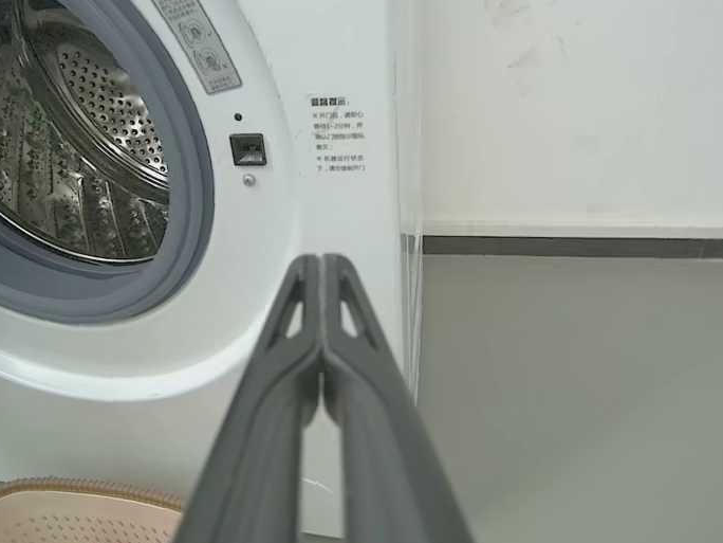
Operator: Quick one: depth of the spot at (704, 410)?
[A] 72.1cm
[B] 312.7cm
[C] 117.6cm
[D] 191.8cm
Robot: A
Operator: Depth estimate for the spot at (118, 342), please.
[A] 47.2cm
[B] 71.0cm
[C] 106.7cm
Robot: A
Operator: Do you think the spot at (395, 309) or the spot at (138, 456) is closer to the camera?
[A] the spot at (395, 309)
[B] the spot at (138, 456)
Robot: A
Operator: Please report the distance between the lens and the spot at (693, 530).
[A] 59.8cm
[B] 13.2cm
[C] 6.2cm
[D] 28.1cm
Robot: A
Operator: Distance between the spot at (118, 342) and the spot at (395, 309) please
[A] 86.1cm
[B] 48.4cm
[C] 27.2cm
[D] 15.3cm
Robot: C
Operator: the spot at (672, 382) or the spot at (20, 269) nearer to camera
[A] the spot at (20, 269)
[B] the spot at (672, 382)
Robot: A
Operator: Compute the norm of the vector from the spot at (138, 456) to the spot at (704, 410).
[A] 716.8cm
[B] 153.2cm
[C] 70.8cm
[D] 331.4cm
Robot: C
